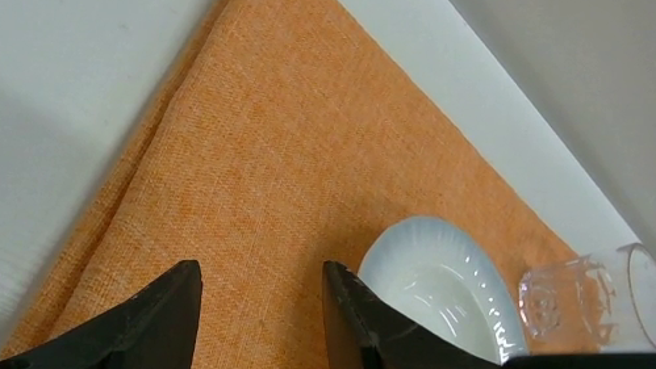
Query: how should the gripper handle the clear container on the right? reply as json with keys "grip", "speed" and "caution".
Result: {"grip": "gentle, on the sides", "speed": "slow", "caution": "it's see-through and may be breakable, so avoid squeezing hard or knocking the dish beside it"}
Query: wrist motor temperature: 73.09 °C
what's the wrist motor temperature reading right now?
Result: 73.09 °c
Query: Does the TCP fall short of the orange placemat at column 299, row 129 after 10 cm along its heading? Reply YES or NO.
Result: YES
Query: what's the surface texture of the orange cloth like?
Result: it has a visible woven, fabric-like texture.
Query: What direction, left or right, puts the gripper in line with the orange placemat at column 299, row 129?
Result: right
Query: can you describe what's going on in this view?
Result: two dark gripper fingers reach in from the bottom of the view over an orange cloth lying on a white surface. a shiny white dish sits on the cloth near the right finger, with a clear glass-like container at the right edge. the gripper doesn't seem to be holding anything.
